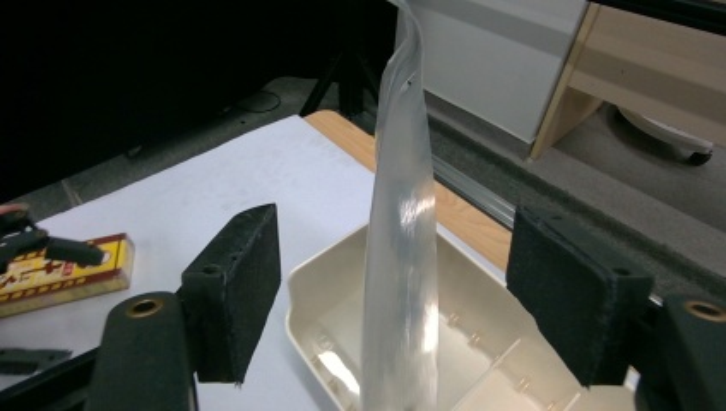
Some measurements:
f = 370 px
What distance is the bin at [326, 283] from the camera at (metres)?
0.324 m

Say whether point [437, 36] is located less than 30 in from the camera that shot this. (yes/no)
no

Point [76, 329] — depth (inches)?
13.7 in

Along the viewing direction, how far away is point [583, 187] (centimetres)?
135.4 cm

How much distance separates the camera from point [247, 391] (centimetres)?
31.2 cm

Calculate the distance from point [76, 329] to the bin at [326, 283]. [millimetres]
246 mm

